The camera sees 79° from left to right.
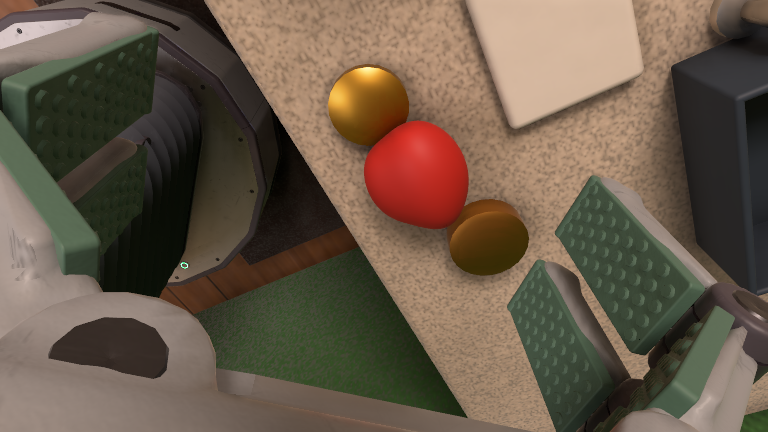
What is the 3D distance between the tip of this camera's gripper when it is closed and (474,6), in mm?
231

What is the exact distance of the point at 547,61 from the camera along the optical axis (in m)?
0.33

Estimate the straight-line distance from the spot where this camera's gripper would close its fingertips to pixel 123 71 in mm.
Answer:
62

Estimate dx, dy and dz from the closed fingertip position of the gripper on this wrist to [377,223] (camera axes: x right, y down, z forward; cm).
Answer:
(0.0, 1.3, 28.4)

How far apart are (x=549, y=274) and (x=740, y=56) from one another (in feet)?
0.94

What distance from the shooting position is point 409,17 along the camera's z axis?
0.32m

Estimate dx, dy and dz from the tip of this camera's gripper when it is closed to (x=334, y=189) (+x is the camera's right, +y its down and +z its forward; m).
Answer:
(-0.036, -0.016, 0.264)

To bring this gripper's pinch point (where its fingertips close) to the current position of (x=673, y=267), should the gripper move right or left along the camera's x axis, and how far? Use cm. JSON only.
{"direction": "right", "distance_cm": 6.3}

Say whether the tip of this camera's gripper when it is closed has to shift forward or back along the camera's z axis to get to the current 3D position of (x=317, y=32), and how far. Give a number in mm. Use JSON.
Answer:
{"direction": "forward", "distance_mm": 198}

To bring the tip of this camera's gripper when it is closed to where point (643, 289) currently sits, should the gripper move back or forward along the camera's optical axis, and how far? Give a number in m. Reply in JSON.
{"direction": "back", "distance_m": 0.029}

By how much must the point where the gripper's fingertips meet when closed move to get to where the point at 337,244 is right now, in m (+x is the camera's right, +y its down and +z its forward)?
(-0.126, 0.087, 1.204)

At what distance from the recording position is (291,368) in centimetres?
100.8

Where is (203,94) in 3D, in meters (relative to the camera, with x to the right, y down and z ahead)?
(-0.320, -0.216, 0.835)

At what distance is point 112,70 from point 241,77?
35.94 inches

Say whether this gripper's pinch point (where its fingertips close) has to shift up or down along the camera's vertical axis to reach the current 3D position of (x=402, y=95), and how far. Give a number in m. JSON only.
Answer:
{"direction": "up", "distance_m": 0.081}

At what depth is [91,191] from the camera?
0.10m

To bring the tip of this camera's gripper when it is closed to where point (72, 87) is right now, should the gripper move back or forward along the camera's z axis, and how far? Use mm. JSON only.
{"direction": "back", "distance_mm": 52}

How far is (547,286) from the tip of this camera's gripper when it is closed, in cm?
5.8

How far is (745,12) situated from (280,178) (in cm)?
102.6

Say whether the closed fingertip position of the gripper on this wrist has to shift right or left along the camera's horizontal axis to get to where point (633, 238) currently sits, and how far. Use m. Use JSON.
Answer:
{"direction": "right", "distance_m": 0.062}
